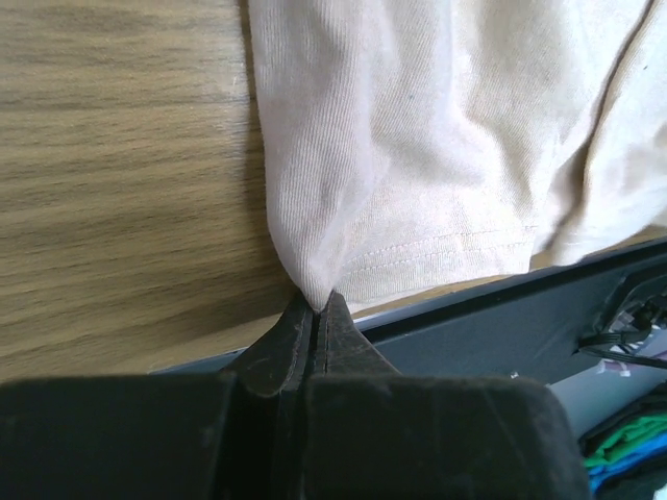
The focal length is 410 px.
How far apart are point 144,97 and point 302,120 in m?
0.04

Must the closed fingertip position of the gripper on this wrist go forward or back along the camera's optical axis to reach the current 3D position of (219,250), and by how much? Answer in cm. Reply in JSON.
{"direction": "back", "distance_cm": 2.6}

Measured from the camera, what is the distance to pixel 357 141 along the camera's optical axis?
0.11 metres

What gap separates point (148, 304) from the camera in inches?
4.87

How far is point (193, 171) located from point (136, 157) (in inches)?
0.55

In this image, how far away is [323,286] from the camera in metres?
0.13

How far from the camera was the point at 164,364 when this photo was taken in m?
0.14

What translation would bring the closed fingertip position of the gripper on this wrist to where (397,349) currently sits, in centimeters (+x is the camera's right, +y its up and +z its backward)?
(3.5, -2.9, -4.6)

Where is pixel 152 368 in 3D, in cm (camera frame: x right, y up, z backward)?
(-6.3, -3.8, -13.9)

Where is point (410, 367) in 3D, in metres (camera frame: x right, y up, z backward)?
(0.038, -0.057, -0.209)

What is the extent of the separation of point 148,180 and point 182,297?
4.1 centimetres

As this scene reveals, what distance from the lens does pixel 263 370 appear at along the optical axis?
79 millimetres

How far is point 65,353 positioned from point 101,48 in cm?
8.8

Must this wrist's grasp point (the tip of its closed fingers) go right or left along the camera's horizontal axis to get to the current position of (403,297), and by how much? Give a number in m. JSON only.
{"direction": "right", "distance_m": 0.035}

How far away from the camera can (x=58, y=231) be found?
9.9 centimetres

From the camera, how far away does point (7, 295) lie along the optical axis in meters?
0.10

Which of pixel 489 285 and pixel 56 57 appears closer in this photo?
pixel 56 57

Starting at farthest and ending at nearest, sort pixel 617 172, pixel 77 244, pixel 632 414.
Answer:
pixel 632 414
pixel 617 172
pixel 77 244

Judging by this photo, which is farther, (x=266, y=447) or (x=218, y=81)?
(x=218, y=81)

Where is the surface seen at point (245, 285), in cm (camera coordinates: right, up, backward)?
(-3.0, -1.0, -13.7)

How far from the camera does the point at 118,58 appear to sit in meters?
0.08

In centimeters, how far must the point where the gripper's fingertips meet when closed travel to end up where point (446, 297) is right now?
7.8

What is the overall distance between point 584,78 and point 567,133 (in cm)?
2.1

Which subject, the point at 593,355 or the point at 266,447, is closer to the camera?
the point at 266,447

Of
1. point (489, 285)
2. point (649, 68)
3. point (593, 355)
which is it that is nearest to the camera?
point (649, 68)

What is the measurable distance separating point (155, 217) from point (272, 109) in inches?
1.66

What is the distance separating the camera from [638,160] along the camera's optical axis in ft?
0.59
